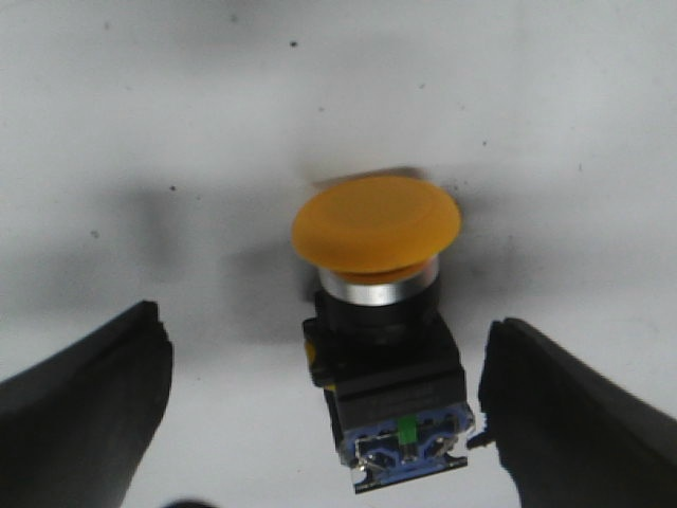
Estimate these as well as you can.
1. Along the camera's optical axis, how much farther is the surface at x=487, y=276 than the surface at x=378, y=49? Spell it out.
three centimetres
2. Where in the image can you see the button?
x=390, y=365
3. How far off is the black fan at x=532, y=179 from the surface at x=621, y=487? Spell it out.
no black fan in view
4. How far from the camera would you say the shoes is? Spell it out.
not in the image
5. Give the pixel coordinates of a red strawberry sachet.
can't see any red strawberry sachet
